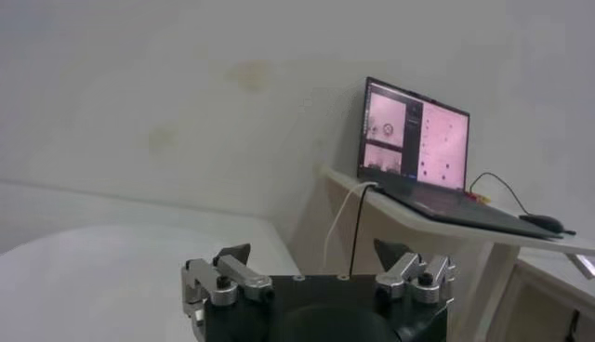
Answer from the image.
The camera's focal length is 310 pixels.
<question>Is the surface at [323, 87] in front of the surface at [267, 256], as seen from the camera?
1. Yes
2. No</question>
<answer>2. No</answer>
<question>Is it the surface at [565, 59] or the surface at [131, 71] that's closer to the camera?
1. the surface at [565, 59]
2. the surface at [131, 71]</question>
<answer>2. the surface at [131, 71]</answer>
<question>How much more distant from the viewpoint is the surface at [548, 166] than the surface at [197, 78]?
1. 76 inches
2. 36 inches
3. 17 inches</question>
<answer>3. 17 inches</answer>
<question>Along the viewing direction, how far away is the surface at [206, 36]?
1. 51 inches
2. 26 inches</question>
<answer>2. 26 inches</answer>
